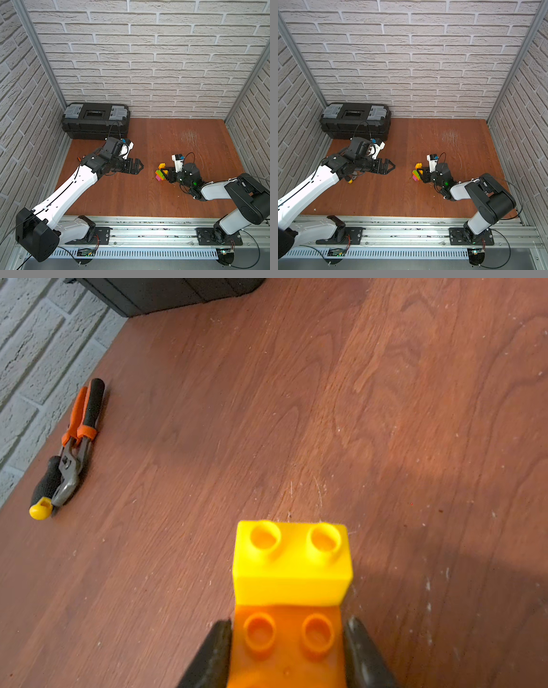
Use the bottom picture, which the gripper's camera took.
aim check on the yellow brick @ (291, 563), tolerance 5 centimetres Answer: Yes.
